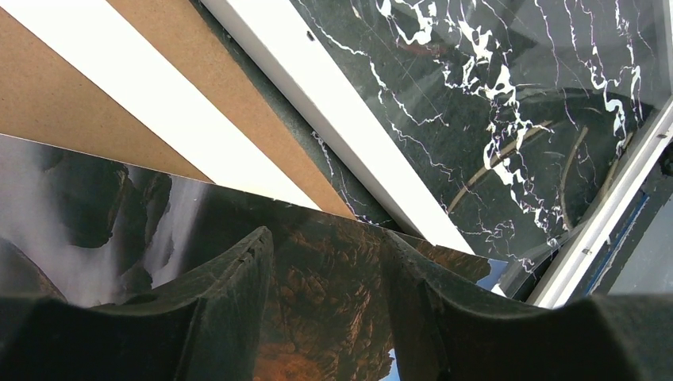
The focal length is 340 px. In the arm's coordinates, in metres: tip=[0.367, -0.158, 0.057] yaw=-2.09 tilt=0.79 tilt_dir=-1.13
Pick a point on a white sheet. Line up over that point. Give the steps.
White sheet: at (159, 104)
Spot straight below the gripper: (294, 214)
Gap right in the image ≈ -0.057 m
Gap up in the image ≈ 0.055 m
Image right, in the arm's axes = (cos(yaw), sin(yaw)) = (cos(-2.09), sin(-2.09)) = (-0.496, -0.868)
Image up, in the arm's axes = (-sin(yaw), cos(yaw)) = (0.868, -0.496)
Move = gap right × image right + gap up × image up = -0.057 × (-0.496, -0.868) + 0.055 × (0.868, -0.496) = (0.076, 0.022) m
New position = tip + move = (0.367, -0.158) + (0.076, 0.022) = (0.443, -0.136) m
Length of the move = √(0.076² + 0.022²) = 0.079 m
Lined up already (within 0.02 m)? 0.079 ≥ 0.02, so no
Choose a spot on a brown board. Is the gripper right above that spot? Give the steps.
Brown board: at (48, 104)
Spot straight below the gripper: (294, 214)
Gap right in the image ≈ -0.093 m
Gap up in the image ≈ 0.055 m
Image right, in the arm's axes = (cos(yaw), sin(yaw)) = (cos(-2.09), sin(-2.09)) = (-0.496, -0.868)
Image up, in the arm's axes = (-sin(yaw), cos(yaw)) = (0.868, -0.496)
Move = gap right × image right + gap up × image up = -0.093 × (-0.496, -0.868) + 0.055 × (0.868, -0.496) = (0.094, 0.053) m
New position = tip + move = (0.367, -0.158) + (0.094, 0.053) = (0.461, -0.105) m
Length of the move = √(0.094² + 0.053²) = 0.108 m
Lined up (within 0.02 m)? 0.108 ≥ 0.02, so no
